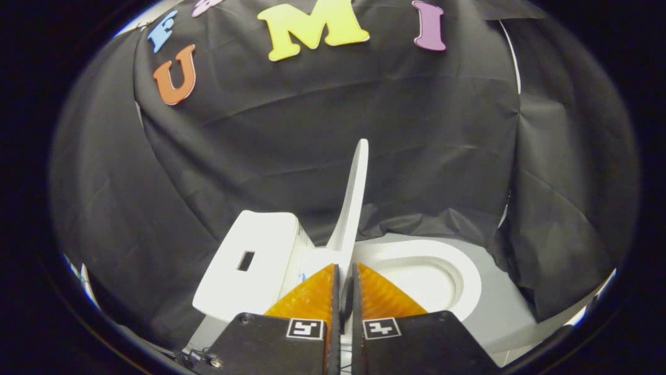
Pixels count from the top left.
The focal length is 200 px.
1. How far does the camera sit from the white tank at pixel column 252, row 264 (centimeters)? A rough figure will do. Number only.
39
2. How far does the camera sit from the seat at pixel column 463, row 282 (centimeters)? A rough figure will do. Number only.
40
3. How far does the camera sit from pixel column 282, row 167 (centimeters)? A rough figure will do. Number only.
100
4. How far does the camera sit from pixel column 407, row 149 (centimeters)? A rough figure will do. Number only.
88
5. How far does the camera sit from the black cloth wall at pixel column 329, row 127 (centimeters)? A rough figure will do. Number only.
84
